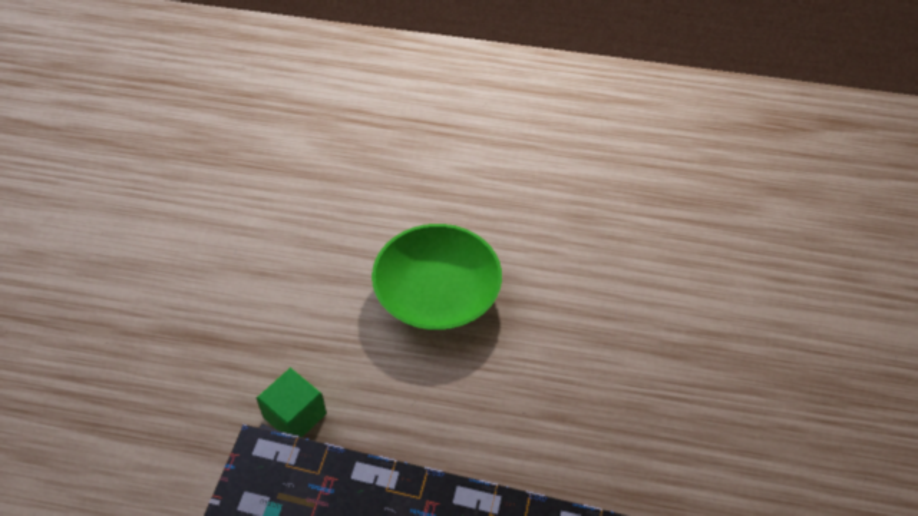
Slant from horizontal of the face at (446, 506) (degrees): 0
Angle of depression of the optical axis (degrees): 53
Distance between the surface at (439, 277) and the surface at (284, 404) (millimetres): 169
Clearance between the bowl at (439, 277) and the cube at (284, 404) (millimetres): 83
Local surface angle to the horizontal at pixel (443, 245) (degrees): 42
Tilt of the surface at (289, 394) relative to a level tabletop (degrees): 0
